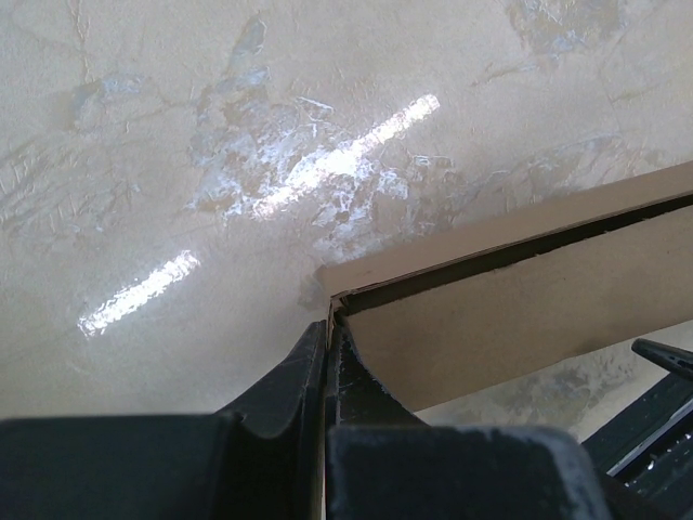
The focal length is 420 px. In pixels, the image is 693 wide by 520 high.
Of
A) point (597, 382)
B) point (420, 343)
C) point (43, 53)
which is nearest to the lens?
point (420, 343)

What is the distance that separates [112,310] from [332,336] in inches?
6.69

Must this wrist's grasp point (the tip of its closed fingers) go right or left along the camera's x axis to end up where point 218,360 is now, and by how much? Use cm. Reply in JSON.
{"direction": "left", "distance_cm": 7.1}

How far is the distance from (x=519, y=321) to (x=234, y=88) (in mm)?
198

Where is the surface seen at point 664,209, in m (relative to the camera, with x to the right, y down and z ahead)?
(0.128, -0.022, 0.171)

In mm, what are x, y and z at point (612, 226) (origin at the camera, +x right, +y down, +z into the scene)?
(104, -15, 168)

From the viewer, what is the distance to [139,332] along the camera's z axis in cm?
24.0

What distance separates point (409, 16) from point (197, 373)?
9.76 inches

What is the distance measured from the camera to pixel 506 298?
0.162m

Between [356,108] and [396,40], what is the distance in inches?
1.93

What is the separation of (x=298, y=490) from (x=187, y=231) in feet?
0.676

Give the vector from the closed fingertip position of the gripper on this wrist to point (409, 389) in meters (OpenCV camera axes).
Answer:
(0.030, 0.024, 0.013)

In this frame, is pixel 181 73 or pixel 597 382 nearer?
pixel 181 73

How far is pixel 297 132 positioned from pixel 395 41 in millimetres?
82

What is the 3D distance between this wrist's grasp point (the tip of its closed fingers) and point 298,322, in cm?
10.7

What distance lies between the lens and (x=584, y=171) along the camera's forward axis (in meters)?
0.273

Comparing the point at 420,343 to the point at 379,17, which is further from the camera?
the point at 379,17

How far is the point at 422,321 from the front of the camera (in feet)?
0.520

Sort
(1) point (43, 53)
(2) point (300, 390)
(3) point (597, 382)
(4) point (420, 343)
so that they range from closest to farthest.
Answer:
(2) point (300, 390), (4) point (420, 343), (1) point (43, 53), (3) point (597, 382)

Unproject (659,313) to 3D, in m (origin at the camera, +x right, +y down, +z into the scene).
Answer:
(0.127, 0.021, 0.173)

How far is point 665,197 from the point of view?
0.169m

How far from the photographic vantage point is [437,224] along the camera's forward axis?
0.854ft

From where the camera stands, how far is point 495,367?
0.166 meters

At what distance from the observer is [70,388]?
23.6 cm

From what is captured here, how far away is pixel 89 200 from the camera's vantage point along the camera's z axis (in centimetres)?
23.4

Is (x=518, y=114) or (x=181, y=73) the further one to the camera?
(x=518, y=114)

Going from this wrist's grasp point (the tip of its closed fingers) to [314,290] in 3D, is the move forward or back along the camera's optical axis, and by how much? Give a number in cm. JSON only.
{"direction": "forward", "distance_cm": 10.5}
